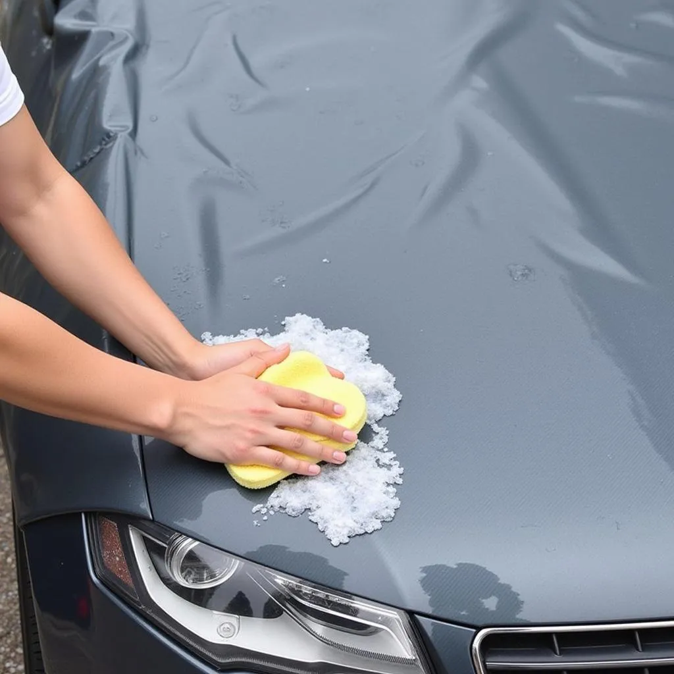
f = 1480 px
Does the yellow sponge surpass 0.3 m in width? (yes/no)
No.
